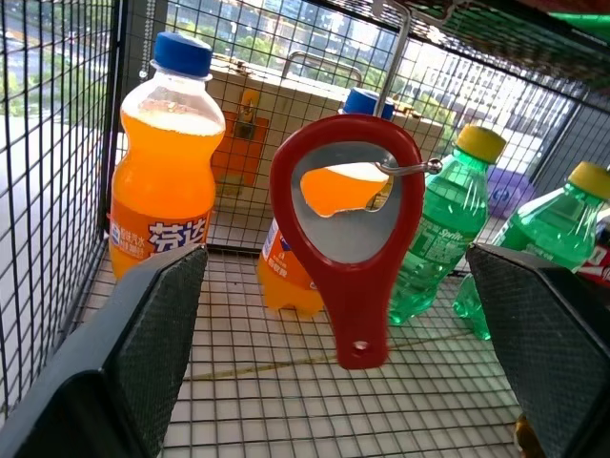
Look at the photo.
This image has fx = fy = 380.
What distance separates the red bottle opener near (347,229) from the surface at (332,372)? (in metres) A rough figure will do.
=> 0.15
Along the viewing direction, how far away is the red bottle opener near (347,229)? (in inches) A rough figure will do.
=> 5
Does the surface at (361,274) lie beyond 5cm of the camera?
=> yes
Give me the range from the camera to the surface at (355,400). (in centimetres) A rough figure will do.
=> 23
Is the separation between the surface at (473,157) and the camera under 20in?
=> yes
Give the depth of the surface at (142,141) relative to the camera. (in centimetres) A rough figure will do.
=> 20
